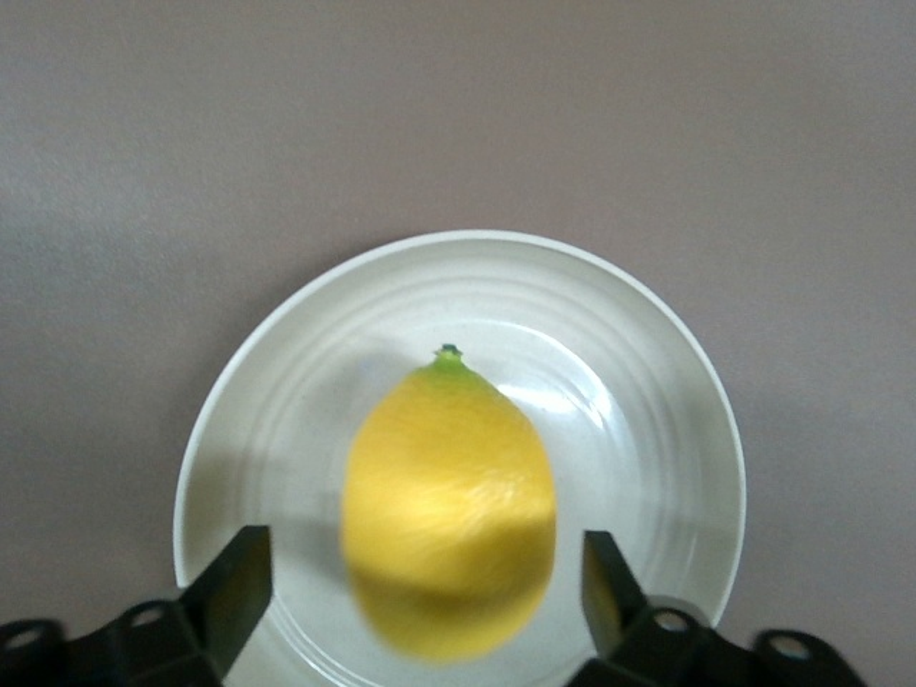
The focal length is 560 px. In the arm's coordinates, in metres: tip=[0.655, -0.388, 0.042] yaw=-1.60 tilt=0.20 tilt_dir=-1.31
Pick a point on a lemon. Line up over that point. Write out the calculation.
Lemon: pixel (450, 501)
Where the gripper would land: (427, 559)
Gap right in the picture ~ 0.005 m
Gap up in the picture ~ 0.020 m
Picture right, in the arm's axes = (cos(yaw), sin(yaw)) = (cos(-1.60), sin(-1.60)) = (-0.029, -1.000)
Picture up, in the arm's axes = (-sin(yaw), cos(yaw)) = (1.000, -0.029)
Move = gap right * picture right + gap up * picture up = 0.005 * (-0.029, -1.000) + 0.020 * (1.000, -0.029) = (0.020, -0.006) m
New position = tip + move = (0.655, -0.388) + (0.020, -0.006) = (0.675, -0.394) m
Distance to move = sqrt(0.020**2 + (-0.006)**2) = 0.021 m
Lined up before moving (within 0.02 m)? 0.021 >= 0.02, so no
